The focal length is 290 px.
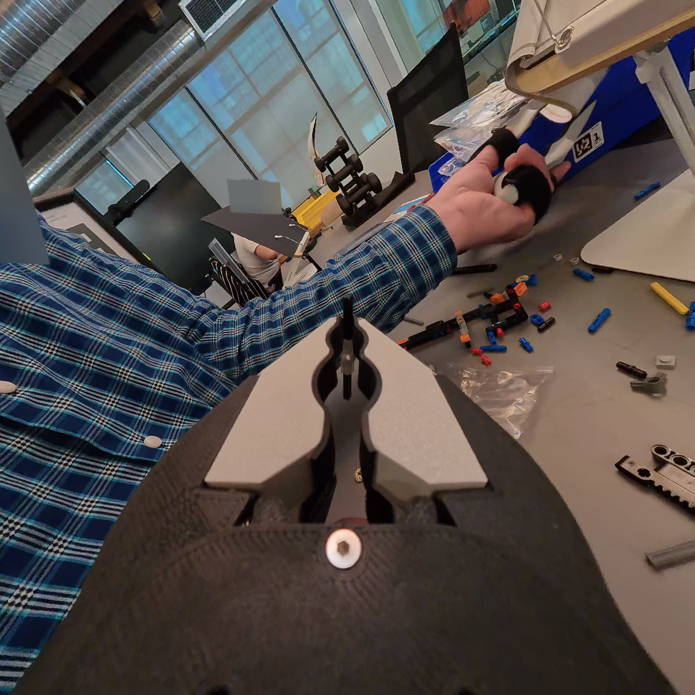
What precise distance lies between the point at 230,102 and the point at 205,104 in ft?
1.073

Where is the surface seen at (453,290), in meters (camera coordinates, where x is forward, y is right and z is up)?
(0.401, 0.146, 0.078)

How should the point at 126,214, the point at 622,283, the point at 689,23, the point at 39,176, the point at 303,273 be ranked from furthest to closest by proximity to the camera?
the point at 39,176 → the point at 126,214 → the point at 303,273 → the point at 622,283 → the point at 689,23

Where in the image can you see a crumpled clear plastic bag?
(504,395)

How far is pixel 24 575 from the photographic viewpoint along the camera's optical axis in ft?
0.496

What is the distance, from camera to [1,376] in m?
0.191

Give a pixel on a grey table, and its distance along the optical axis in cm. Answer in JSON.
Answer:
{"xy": [586, 433], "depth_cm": 18.8}

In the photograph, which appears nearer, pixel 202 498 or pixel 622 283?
pixel 202 498

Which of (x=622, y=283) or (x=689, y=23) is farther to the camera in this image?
(x=622, y=283)

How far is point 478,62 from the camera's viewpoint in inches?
162.39

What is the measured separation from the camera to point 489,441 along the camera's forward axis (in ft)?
0.241

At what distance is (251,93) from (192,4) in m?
1.136

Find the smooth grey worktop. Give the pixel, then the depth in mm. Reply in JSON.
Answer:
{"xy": [586, 406], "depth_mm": 199}

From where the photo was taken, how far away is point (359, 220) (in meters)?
1.202

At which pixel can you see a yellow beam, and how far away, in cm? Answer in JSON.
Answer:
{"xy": [669, 298], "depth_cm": 21.1}

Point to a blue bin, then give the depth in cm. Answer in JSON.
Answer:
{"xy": [616, 101], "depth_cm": 37.4}

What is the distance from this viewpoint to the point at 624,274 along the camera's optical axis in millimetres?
254

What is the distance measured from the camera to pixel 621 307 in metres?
0.235

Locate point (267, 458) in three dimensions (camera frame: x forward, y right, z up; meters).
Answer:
(0.068, -0.019, -0.026)

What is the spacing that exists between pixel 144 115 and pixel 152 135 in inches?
8.34

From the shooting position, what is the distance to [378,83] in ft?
14.283

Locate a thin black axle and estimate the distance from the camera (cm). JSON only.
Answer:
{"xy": [347, 340], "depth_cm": 13.5}

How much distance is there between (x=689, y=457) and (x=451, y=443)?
0.175 metres
